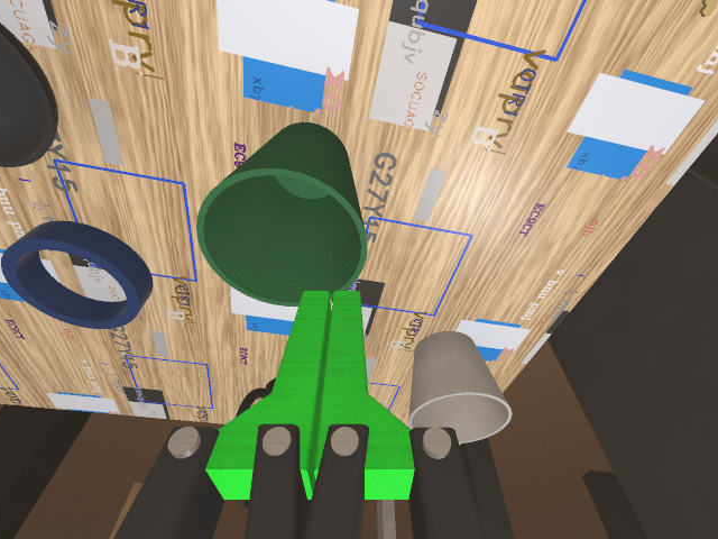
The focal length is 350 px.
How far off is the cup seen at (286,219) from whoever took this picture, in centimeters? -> 23.2
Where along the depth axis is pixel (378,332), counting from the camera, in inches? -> 13.8
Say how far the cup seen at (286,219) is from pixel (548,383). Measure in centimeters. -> 177.9
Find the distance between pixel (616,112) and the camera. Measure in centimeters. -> 21.5
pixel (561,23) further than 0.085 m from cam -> yes
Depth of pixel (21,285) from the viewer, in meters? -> 0.282
